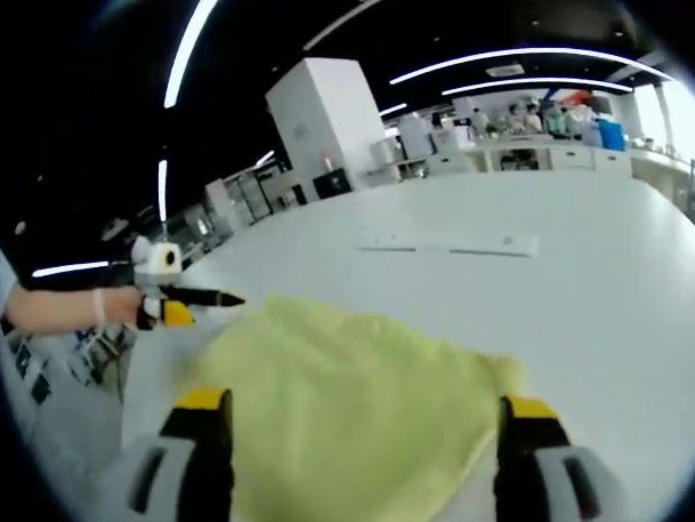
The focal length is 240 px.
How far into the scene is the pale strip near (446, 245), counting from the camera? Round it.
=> 0.34 meters
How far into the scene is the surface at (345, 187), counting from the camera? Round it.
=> 2.75 meters
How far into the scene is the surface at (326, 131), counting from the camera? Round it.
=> 2.61 meters
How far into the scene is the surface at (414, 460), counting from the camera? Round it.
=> 0.10 meters
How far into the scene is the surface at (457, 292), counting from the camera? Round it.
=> 0.24 meters
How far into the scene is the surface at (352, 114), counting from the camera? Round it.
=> 2.70 meters
